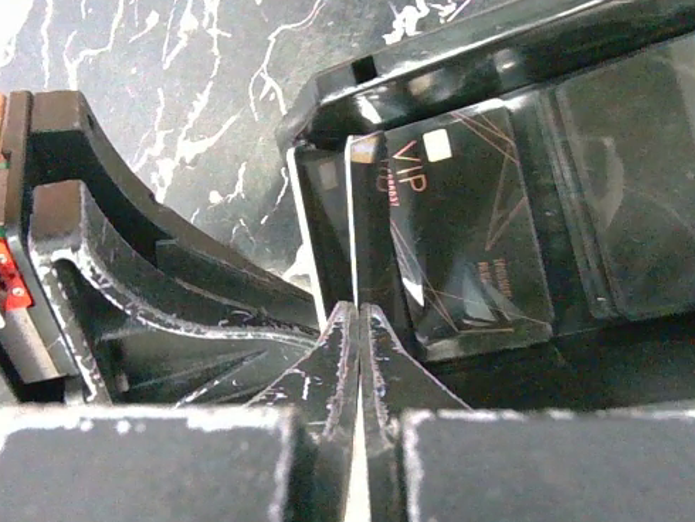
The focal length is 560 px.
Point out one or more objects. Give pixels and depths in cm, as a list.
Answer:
- box (504,44): 14.0 cm

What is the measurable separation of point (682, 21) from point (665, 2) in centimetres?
3.0

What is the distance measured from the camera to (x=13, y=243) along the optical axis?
0.111 metres

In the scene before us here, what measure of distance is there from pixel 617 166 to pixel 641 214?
0.019 metres

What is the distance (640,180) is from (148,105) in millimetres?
223

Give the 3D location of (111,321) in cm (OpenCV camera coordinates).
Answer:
(-5.8, 1.5, 13.9)

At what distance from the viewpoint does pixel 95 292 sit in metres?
0.136

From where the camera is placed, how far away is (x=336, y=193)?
0.184 meters

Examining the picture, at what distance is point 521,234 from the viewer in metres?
0.203

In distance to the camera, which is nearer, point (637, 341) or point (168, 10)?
point (637, 341)

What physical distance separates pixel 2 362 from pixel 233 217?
5.92 inches

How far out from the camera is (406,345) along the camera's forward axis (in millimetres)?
214

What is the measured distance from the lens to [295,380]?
0.309ft

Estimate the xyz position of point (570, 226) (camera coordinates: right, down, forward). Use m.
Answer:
(0.080, -0.013, 0.196)

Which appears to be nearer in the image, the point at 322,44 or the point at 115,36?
the point at 322,44

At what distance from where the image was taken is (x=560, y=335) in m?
0.203

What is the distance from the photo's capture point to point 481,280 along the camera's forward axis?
0.211 meters

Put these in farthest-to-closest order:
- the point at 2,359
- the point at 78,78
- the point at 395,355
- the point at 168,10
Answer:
1. the point at 78,78
2. the point at 168,10
3. the point at 2,359
4. the point at 395,355
